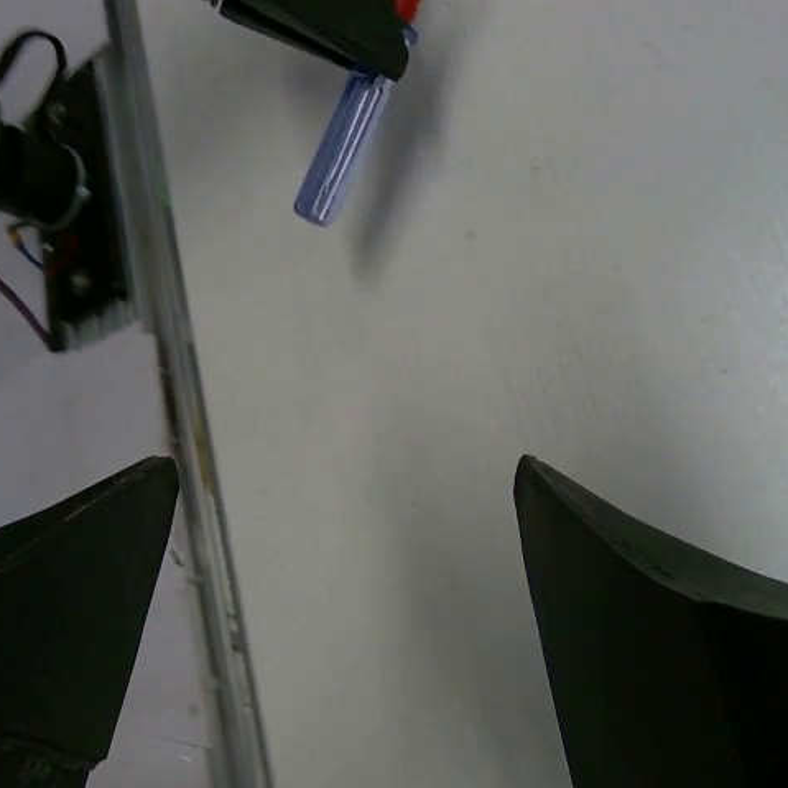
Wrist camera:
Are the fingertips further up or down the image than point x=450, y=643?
up
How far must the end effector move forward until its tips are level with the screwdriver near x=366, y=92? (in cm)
21.0
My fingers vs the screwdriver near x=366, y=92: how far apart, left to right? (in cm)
0.2 to the right
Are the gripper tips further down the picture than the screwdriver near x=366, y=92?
yes
